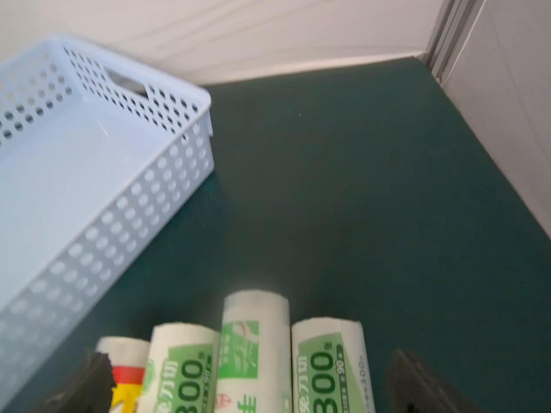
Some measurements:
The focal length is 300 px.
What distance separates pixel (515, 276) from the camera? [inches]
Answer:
10.4 in, roughly.
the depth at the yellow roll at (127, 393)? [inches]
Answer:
About 6.8 in.
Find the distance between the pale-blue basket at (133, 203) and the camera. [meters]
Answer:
Estimated at 0.224 m.
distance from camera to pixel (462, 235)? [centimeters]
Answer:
Approximately 28.5 cm.
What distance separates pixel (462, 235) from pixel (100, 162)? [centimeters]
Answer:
~37.7 cm
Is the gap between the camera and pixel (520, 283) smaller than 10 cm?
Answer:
No.
